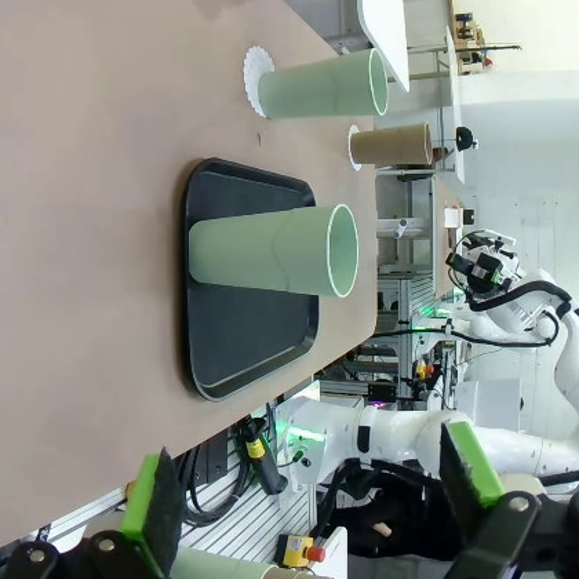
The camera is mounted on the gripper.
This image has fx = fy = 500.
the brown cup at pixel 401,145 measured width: 0.073 m
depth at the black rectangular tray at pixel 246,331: 0.618 m
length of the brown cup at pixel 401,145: 0.164 m
